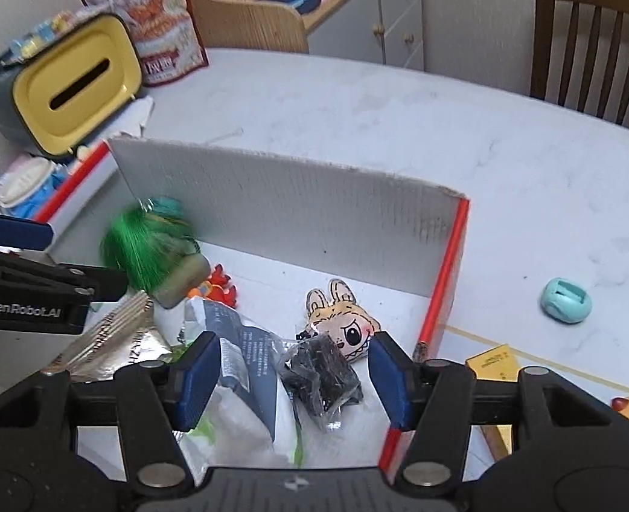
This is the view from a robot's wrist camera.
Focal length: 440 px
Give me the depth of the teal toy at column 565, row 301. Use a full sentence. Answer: The distance from the camera to the teal toy at column 565, row 301 is 28.5 cm.
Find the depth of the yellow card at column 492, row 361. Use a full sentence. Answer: The distance between the camera and the yellow card at column 492, row 361 comes out to 25.5 cm.
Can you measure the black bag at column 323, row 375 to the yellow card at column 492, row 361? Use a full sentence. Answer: As the crow flies, the black bag at column 323, row 375 to the yellow card at column 492, row 361 is 10.3 cm.
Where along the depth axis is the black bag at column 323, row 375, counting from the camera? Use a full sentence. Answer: Judging by eye, the black bag at column 323, row 375 is 26.3 cm from the camera.
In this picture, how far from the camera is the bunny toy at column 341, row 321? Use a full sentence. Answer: The range from the camera to the bunny toy at column 341, row 321 is 29.0 cm.
